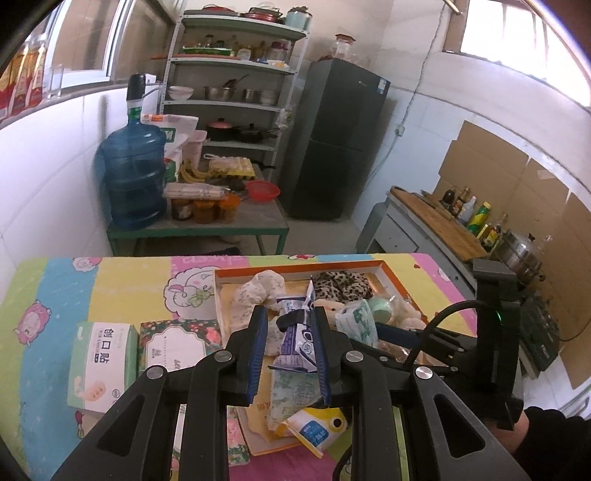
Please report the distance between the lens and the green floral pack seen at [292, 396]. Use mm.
Estimated at 185 mm.
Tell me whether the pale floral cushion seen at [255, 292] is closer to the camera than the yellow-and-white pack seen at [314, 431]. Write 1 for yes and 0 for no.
0
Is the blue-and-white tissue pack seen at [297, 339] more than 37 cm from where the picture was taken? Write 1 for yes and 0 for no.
0
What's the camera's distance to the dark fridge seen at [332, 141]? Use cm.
170.8 cm, roughly.
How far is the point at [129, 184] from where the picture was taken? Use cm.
It's roughly 66.8 cm from the lens.
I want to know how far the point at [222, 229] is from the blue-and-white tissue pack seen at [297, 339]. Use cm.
Estimated: 78.5 cm.
